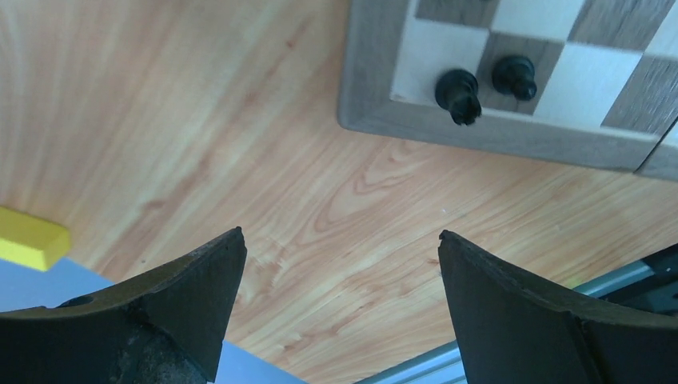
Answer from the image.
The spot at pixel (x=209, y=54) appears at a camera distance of 6.8 in.
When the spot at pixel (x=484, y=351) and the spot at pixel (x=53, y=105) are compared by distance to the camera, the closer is the spot at pixel (x=484, y=351).
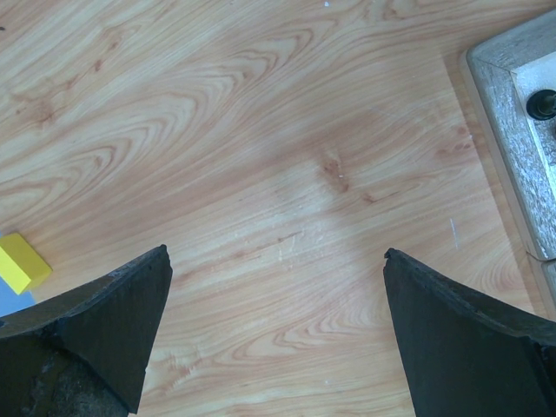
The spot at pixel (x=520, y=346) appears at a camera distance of 2.6 in.
